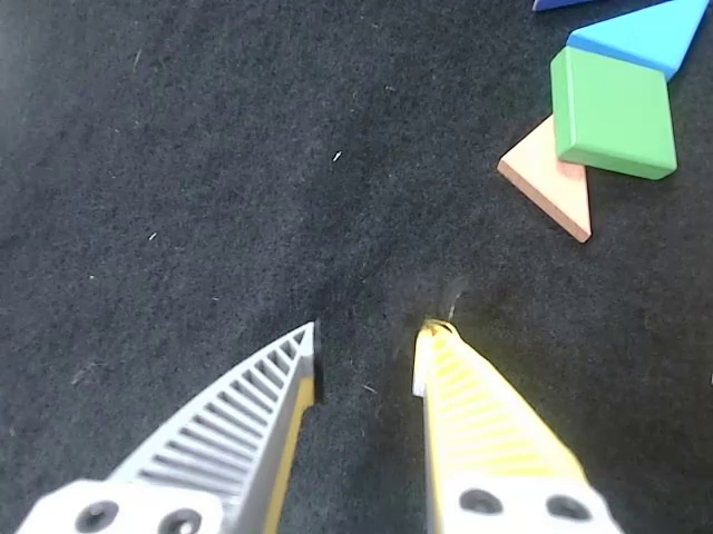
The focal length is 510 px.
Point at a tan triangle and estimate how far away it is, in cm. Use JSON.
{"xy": [553, 183], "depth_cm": 14.7}
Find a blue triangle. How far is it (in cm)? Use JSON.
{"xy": [647, 33], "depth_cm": 15.4}
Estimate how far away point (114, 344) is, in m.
0.159
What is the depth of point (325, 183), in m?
0.164
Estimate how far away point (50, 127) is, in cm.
18.2
